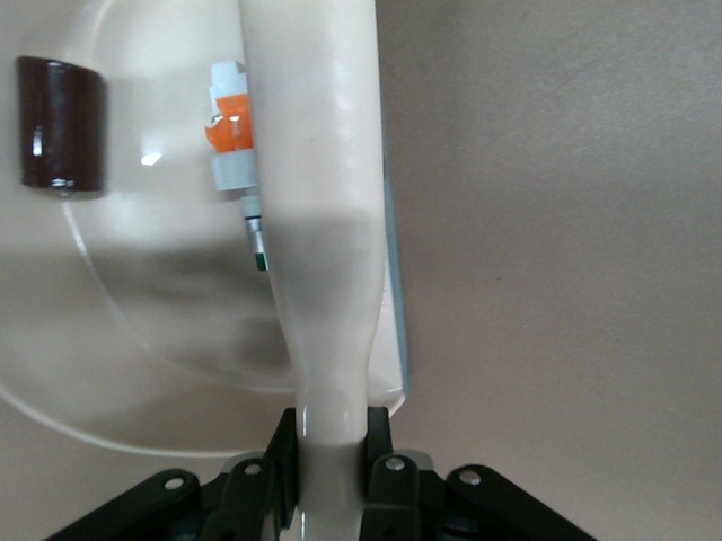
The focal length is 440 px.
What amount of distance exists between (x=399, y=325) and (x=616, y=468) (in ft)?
0.41

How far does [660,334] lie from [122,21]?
27.6 cm

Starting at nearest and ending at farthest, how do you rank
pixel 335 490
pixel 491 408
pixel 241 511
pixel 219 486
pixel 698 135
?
pixel 241 511 → pixel 219 486 → pixel 335 490 → pixel 698 135 → pixel 491 408

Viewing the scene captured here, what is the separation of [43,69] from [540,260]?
0.734 ft

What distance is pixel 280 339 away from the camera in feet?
0.70

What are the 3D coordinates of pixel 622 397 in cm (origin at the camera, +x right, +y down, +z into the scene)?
(12.0, 5.8, 20.1)

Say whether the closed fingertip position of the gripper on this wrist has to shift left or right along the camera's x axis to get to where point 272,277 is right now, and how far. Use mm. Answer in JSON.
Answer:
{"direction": "left", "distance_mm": 19}

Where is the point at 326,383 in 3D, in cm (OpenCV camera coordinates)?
(-1.2, 3.5, 13.8)

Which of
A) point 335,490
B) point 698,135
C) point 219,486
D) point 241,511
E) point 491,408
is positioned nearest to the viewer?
point 241,511

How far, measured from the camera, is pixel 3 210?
0.20 metres

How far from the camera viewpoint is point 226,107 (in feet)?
0.57

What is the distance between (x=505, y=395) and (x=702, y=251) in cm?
10.4

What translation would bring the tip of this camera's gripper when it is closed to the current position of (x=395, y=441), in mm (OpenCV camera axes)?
(27, 26, 57)

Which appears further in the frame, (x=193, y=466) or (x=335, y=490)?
(x=193, y=466)

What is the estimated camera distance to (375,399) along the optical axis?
21.0 cm

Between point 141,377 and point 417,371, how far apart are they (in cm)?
14.0

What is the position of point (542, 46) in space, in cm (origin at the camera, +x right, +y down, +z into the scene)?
(7.1, -9.0, 17.3)

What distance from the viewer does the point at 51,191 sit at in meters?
0.21

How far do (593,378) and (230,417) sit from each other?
176 mm

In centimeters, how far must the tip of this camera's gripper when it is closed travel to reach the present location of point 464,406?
7.7

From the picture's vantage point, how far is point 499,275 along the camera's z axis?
0.20 m

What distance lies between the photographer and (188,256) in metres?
0.21

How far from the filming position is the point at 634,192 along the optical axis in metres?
0.18

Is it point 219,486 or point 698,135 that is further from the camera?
point 698,135

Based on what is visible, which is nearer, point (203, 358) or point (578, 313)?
point (578, 313)

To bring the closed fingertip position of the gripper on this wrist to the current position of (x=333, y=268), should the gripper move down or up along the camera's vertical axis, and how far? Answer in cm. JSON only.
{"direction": "up", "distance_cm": 6.1}

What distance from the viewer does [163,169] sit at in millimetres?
205
